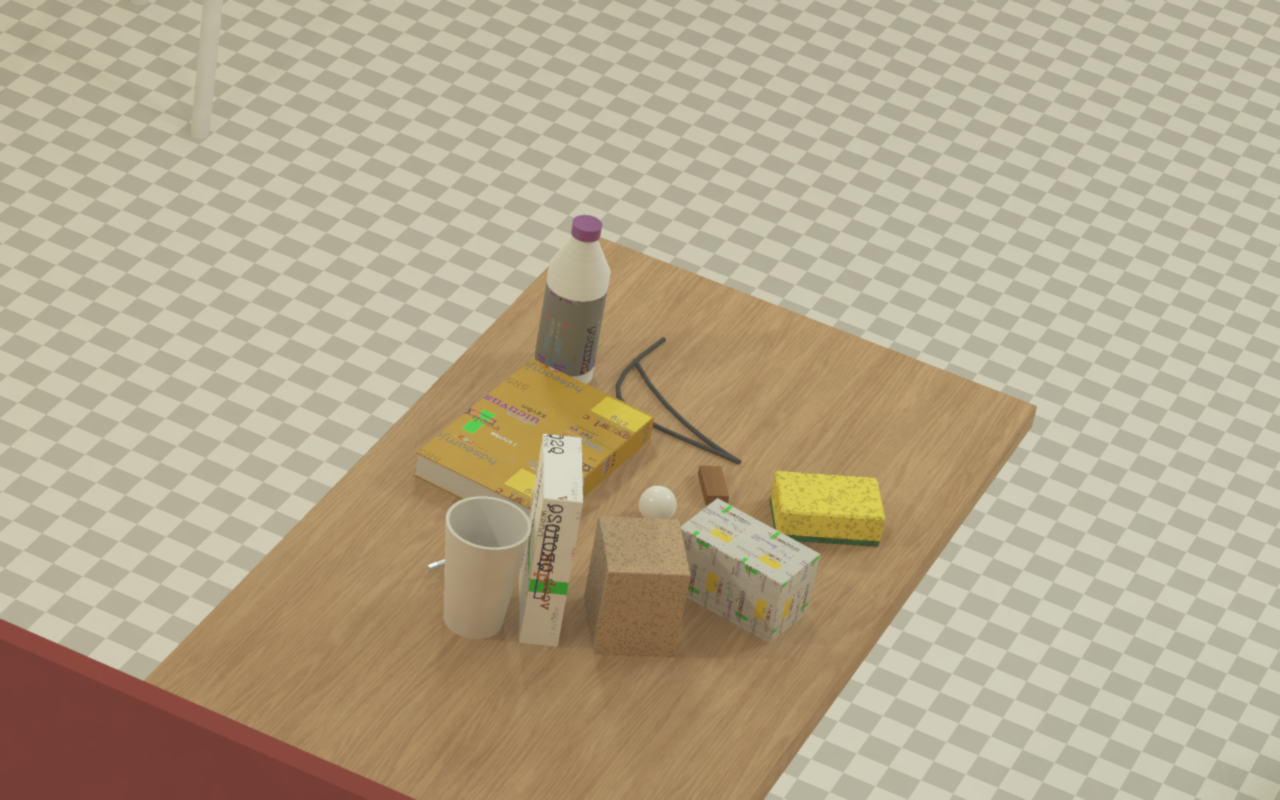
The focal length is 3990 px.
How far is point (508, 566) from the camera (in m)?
3.628
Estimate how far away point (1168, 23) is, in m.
6.577
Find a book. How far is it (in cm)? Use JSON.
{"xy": [515, 430], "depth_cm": 390.4}
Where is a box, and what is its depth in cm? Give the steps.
Position in the image: (636, 586)
Endpoints: (634, 654), (640, 518)
Size in pixels = √((640 − 634)² + (654 − 518)²) = 136 px
Actual size ≈ 12.6 cm
Depth = focal length × actual size / size in pixels = 3990 × 12.6 / 136 = 369.7 cm
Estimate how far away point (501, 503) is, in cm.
366.5
